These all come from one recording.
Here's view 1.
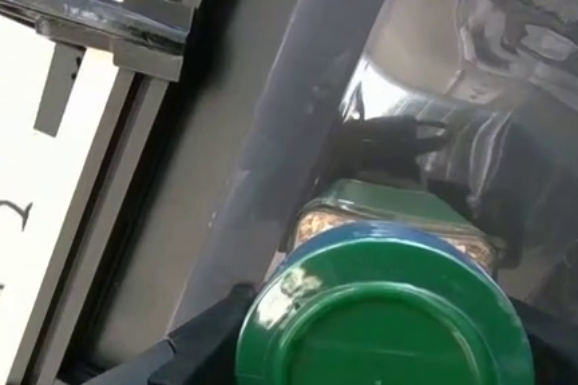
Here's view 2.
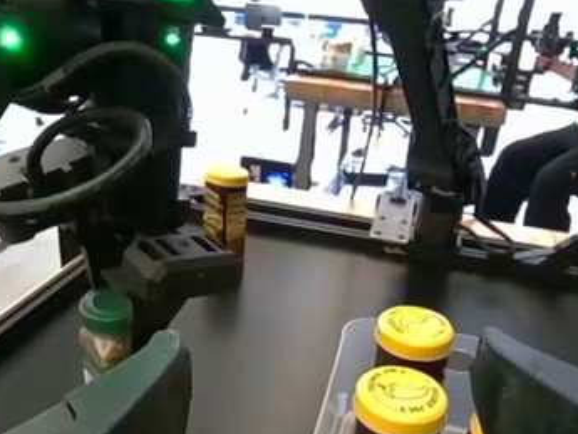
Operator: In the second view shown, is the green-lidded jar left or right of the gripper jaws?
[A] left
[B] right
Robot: A
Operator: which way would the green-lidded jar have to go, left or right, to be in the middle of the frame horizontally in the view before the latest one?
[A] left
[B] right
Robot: A
